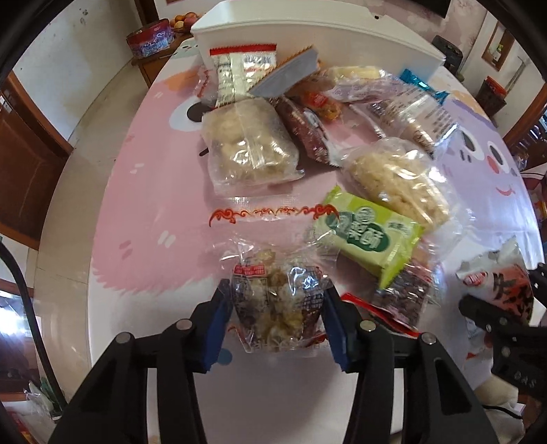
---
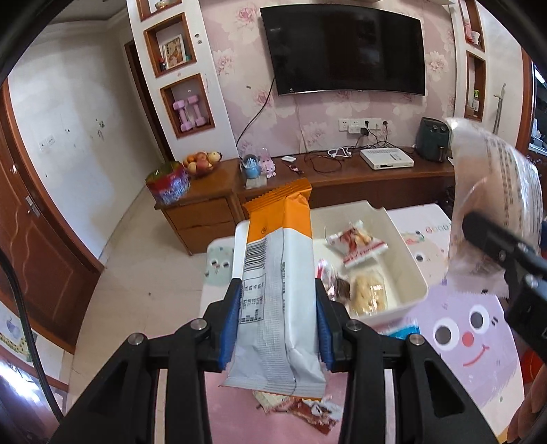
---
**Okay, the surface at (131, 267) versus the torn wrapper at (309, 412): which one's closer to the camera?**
The torn wrapper at (309, 412).

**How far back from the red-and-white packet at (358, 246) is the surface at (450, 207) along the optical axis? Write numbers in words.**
Sixty-seven centimetres.

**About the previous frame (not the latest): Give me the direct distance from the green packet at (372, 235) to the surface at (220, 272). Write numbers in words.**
Ten centimetres.

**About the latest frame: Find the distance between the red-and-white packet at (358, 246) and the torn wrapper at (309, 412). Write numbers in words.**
Thirty-one centimetres.

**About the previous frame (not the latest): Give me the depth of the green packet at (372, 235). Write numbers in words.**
Eleven centimetres.

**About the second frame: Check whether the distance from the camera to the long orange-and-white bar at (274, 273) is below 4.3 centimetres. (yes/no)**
No.

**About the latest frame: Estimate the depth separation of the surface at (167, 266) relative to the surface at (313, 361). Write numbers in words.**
One hundred thirty-five centimetres.

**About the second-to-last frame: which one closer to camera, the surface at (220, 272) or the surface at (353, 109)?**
The surface at (220, 272).

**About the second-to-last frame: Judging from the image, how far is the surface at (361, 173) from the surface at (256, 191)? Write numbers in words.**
Eight centimetres.

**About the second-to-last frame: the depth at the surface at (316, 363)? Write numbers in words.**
Eleven centimetres.

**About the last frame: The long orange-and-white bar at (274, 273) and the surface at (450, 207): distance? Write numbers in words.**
One hundred fifty-three centimetres.

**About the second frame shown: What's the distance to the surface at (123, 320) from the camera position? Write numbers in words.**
One hundred eleven centimetres.

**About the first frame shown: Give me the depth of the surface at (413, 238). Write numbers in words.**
Ten centimetres.

